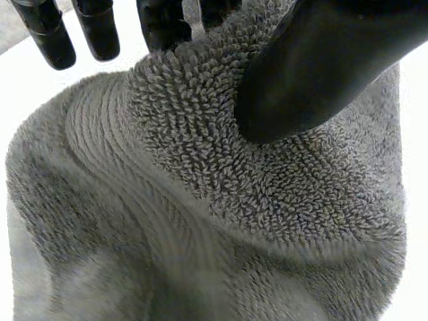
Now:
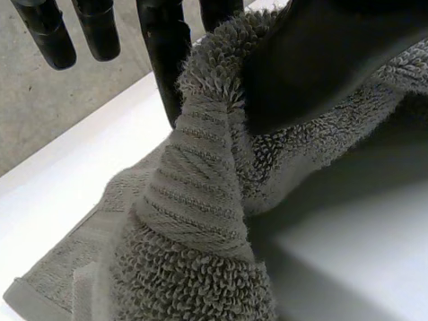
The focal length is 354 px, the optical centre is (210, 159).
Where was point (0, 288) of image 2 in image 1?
out of view
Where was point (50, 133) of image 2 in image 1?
out of view
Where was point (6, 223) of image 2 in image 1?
out of view
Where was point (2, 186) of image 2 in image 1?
out of view
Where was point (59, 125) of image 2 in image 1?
out of view
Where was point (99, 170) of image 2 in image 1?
out of view
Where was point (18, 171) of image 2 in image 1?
out of view
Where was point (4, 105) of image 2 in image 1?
out of view
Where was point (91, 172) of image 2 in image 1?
out of view
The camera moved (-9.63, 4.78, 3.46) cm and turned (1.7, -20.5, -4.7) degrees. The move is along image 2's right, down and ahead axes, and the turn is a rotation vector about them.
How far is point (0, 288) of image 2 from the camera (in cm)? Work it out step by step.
Same point in image 1: out of view, so can't triangulate
Depth: about 30.5 cm
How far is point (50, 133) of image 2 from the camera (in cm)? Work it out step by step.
Same point in image 1: out of view, so can't triangulate
Depth: about 67.2 cm
